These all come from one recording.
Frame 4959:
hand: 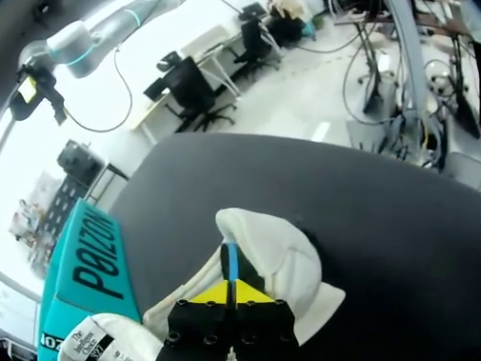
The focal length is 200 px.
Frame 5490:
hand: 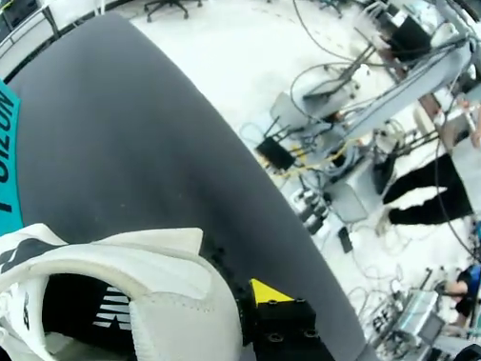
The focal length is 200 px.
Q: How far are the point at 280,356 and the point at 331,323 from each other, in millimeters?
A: 294 mm.
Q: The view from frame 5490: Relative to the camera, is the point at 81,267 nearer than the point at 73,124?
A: Yes.
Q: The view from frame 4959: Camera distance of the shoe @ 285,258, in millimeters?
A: 123 mm.
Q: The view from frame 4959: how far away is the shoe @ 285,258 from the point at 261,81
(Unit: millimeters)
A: 3042 mm.
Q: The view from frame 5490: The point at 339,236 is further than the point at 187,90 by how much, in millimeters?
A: 768 mm.
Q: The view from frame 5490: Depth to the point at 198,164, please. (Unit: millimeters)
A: 281 mm.
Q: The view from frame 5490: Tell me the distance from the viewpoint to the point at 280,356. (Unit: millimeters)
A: 51 mm.
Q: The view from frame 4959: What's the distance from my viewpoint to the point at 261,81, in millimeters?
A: 2733 mm.
